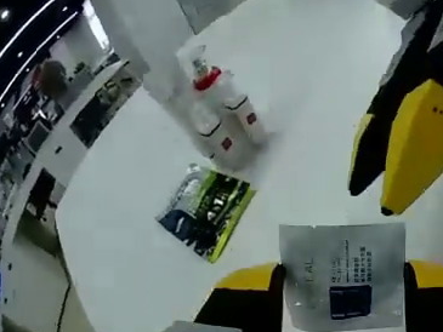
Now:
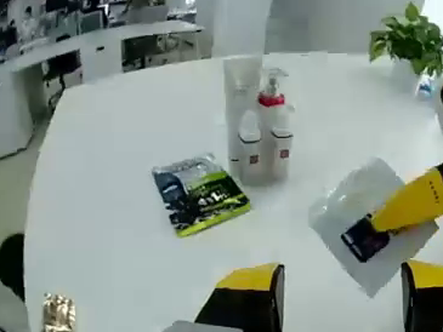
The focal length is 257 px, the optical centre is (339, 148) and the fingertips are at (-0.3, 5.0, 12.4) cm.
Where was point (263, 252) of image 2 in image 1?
[290, 222]
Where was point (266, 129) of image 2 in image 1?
[219, 108]
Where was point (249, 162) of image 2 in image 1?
[224, 150]
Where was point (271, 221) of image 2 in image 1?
[281, 186]
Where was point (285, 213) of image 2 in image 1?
[290, 169]
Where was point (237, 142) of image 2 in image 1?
[201, 140]
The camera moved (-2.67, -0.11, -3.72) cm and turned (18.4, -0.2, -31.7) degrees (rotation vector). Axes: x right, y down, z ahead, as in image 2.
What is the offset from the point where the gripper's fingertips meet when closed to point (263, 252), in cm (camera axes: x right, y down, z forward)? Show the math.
Same point in image 1: (290, 222)
Lens distortion: noticeable, but triangulation still works here
Corrected for the turn = (290, 222) rotated by (-18.4, 0.2, 31.7) degrees = (224, 274)
Shift in x = 224 - 263 = -39 px
Pixels from centre = 224 - 339 = -115 px
Depth = (focal length * move right - pixels from centre * move ahead) / shift = (257 * (-2.67) - (-115) * (-3.72)) / (-39) = (-686.19 - 427.8) / (-39) = -1113.99 / (-39) = 28.6 cm
Right of the camera ~ -9.2 cm
Down from the camera ~ 12.7 cm
From the fingertips = (right, down, depth) - fingertips = (-9.2, 12.7, 28.6) - (-0.3, 5.0, 12.4) = (-8.9, 7.7, 16.2) cm
Would the fingertips close on that exact spot? no
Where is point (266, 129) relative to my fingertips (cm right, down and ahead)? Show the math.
Same point in image 1: (219, 108)
Lens distortion: too large to triangulate
Depth by eye ~ 35.6 cm
Right of the camera ~ -10.4 cm
Down from the camera ~ -2.8 cm
From the fingertips = (right, down, depth) - fingertips = (-10.4, -2.8, 35.6) - (-0.3, 5.0, 12.4) = (-10.1, -7.8, 23.2) cm
Would the fingertips close on that exact spot? no
